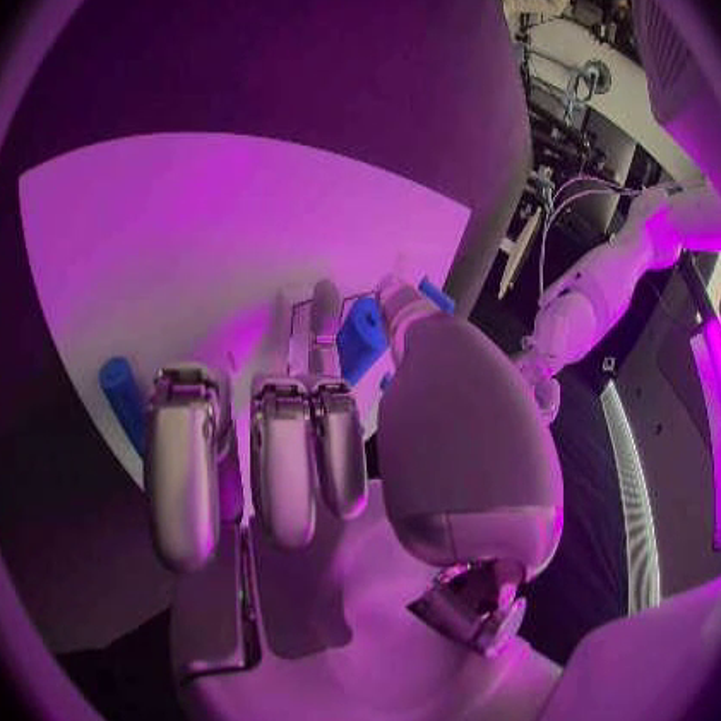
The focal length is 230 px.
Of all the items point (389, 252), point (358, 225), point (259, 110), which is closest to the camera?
point (259, 110)

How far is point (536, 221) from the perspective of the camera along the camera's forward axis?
44.92 inches

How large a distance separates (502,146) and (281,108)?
351 millimetres

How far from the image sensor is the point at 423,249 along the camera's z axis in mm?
227

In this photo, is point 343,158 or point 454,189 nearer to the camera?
point 343,158

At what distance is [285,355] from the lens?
155 millimetres

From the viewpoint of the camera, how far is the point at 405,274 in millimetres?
222

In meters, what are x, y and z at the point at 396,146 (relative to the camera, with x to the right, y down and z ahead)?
(0.024, -0.116, 0.129)

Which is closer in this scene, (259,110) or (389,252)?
(259,110)

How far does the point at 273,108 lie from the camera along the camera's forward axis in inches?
2.80

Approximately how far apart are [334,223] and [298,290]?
40 mm

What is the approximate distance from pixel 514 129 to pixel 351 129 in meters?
0.361

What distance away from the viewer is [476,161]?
0.720 feet

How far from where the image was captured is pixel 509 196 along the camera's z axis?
1.317 feet

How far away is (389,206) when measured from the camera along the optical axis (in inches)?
6.19

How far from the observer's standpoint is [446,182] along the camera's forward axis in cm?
19.4

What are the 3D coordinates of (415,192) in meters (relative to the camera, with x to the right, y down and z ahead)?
(0.045, -0.112, 0.169)

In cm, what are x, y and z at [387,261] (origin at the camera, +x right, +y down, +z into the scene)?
(2.4, -6.9, 19.1)

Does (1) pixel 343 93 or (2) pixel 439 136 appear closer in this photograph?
(1) pixel 343 93

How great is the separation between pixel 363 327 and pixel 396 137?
107 mm

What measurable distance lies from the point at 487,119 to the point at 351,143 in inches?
8.33

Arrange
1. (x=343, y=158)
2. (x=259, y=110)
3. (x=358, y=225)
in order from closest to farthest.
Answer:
1. (x=259, y=110)
2. (x=343, y=158)
3. (x=358, y=225)
